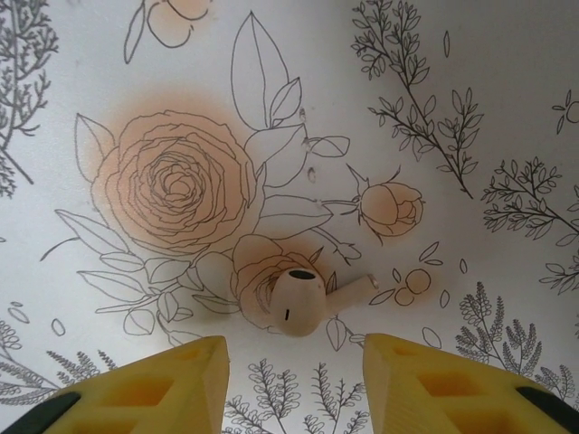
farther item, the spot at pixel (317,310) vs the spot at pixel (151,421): the spot at pixel (317,310)
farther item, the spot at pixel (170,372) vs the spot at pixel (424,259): the spot at pixel (424,259)
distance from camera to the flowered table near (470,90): 4 in
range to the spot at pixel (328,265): 4 in
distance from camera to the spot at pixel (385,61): 3 in
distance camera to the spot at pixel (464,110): 4 in
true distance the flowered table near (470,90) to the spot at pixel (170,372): 4 in
